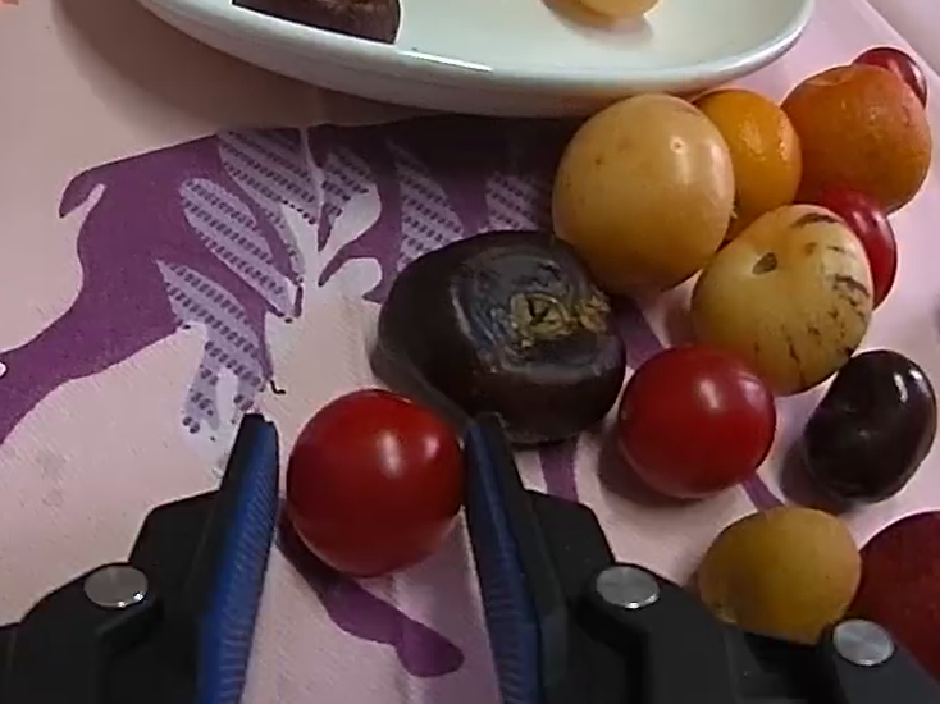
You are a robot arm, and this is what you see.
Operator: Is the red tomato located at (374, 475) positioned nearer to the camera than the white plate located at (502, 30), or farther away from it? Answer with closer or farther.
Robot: closer
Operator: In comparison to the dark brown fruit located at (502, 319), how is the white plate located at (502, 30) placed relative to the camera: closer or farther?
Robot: farther
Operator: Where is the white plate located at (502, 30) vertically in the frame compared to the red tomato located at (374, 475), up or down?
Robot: up
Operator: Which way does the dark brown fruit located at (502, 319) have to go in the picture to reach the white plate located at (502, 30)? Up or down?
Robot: up
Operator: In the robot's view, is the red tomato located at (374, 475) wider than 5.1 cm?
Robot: no
